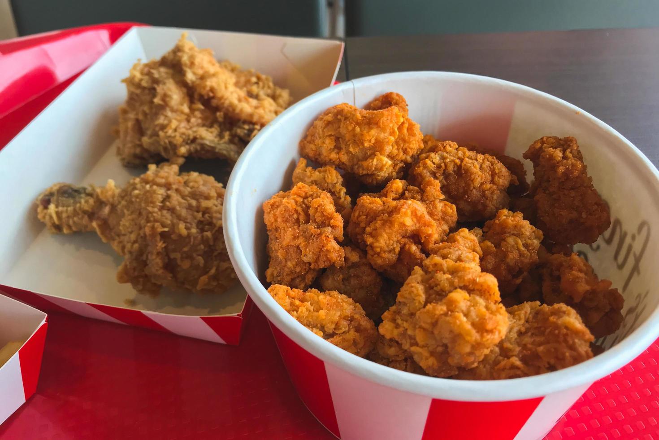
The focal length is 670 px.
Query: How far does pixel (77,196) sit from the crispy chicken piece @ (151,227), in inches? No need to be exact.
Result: approx. 3 inches
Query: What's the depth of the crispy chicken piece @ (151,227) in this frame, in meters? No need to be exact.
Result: approx. 0.37 meters
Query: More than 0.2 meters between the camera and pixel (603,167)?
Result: yes
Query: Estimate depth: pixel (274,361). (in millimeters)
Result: approx. 352 millimeters
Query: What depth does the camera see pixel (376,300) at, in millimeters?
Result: approx. 316 millimeters
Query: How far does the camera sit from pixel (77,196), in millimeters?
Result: approx. 423 millimeters
